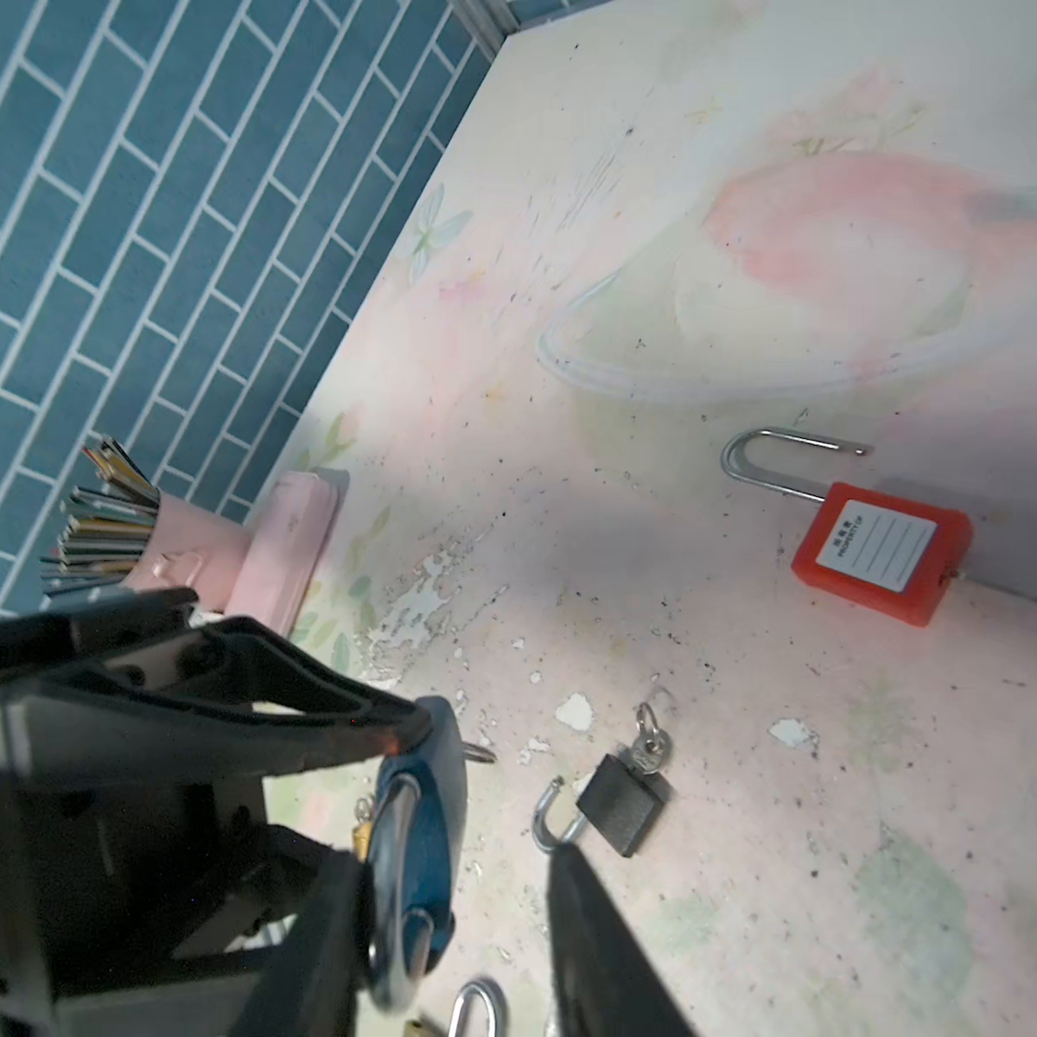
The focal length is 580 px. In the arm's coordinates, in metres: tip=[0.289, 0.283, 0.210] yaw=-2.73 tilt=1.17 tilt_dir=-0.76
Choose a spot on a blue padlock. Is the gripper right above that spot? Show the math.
Blue padlock: at (425, 835)
Where the gripper would land: (796, 896)
Error right in the picture ≈ -0.013 m
Error up in the picture ≈ 0.008 m
Picture right, in the arm's axes = (cos(yaw), sin(yaw)) = (cos(-2.73), sin(-2.73)) = (-0.916, -0.400)
Picture up, in the arm's axes = (-sin(yaw), cos(yaw)) = (0.400, -0.916)
Move = error right * picture right + error up * picture up = -0.013 * (-0.916, -0.400) + 0.008 * (0.400, -0.916) = (0.015, -0.002) m
New position = tip + move = (0.289, 0.283) + (0.015, -0.002) = (0.304, 0.281) m
Distance to move = sqrt(0.015^2 + (-0.002)^2) = 0.015 m
Lined up (within 0.02 m)? 0.015 < 0.02, so yes
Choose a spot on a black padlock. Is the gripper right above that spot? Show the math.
Black padlock: at (621, 804)
Where the gripper would land: (796, 896)
Error right in the picture ≈ -0.059 m
Error up in the picture ≈ 0.035 m
Picture right, in the arm's axes = (cos(yaw), sin(yaw)) = (cos(-2.73), sin(-2.73)) = (-0.916, -0.400)
Picture up, in the arm's axes = (-sin(yaw), cos(yaw)) = (0.400, -0.916)
Move = error right * picture right + error up * picture up = -0.059 * (-0.916, -0.400) + 0.035 * (0.400, -0.916) = (0.068, -0.008) m
New position = tip + move = (0.289, 0.283) + (0.068, -0.008) = (0.357, 0.275) m
Distance to move = sqrt(0.068^2 + (-0.008)^2) = 0.068 m
Lined up (within 0.02 m)? 0.068 >= 0.02, so no
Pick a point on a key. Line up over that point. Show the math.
Key: at (650, 741)
Where the gripper would land: (796, 896)
Error right in the picture ≈ -0.043 m
Error up in the picture ≈ 0.060 m
Picture right, in the arm's axes = (cos(yaw), sin(yaw)) = (cos(-2.73), sin(-2.73)) = (-0.916, -0.400)
Picture up, in the arm's axes = (-sin(yaw), cos(yaw)) = (0.400, -0.916)
Move = error right * picture right + error up * picture up = -0.043 * (-0.916, -0.400) + 0.060 * (0.400, -0.916) = (0.063, -0.038) m
New position = tip + move = (0.289, 0.283) + (0.063, -0.038) = (0.352, 0.245) m
Distance to move = sqrt(0.063^2 + (-0.038)^2) = 0.074 m
Already lined up (within 0.02 m)? 0.074 >= 0.02, so no
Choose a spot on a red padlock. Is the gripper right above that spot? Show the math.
Red padlock: at (879, 551)
Where the gripper would land: (796, 896)
Error right in the picture ≈ 0.067 m
Error up in the picture ≈ 0.104 m
Picture right, in the arm's axes = (cos(yaw), sin(yaw)) = (cos(-2.73), sin(-2.73)) = (-0.916, -0.400)
Picture up, in the arm's axes = (-sin(yaw), cos(yaw)) = (0.400, -0.916)
Move = error right * picture right + error up * picture up = 0.067 * (-0.916, -0.400) + 0.104 * (0.400, -0.916) = (-0.020, -0.122) m
New position = tip + move = (0.289, 0.283) + (-0.020, -0.122) = (0.269, 0.161) m
Distance to move = sqrt((-0.020)^2 + (-0.122)^2) = 0.124 m
Lined up (within 0.02 m)? 0.124 >= 0.02, so no
